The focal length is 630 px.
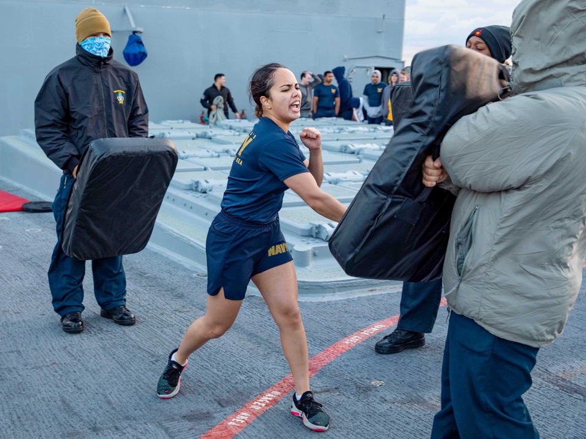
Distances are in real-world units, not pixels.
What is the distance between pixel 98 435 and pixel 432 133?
2.19 m

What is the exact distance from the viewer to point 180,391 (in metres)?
3.58

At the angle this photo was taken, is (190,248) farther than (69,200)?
Yes

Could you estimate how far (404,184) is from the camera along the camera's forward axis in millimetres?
2245

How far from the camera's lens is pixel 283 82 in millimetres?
3066

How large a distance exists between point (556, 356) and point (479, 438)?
2181 millimetres

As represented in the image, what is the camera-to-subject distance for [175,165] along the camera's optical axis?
440 cm

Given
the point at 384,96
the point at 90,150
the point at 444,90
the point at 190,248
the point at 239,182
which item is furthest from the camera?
the point at 384,96

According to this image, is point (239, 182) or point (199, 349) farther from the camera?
point (199, 349)

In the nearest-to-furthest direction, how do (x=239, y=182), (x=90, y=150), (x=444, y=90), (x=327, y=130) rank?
(x=444, y=90)
(x=239, y=182)
(x=90, y=150)
(x=327, y=130)

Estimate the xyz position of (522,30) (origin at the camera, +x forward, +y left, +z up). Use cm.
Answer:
(206, -75, 62)

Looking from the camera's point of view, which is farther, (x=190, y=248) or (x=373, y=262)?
(x=190, y=248)

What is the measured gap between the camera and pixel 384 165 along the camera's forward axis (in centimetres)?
228

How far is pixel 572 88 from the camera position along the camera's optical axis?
2.02 metres

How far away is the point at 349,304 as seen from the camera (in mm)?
5122

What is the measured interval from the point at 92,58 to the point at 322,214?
2361mm

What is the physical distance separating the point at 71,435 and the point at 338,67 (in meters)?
16.7

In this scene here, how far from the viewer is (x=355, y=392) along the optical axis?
361 centimetres

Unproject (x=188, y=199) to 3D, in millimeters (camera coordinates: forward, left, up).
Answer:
(7225, 1213, 231)

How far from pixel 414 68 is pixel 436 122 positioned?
0.22 meters

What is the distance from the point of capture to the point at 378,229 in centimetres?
232

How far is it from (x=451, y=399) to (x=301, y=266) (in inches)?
129

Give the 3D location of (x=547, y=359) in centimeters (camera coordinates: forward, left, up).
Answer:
(406, -165, -91)
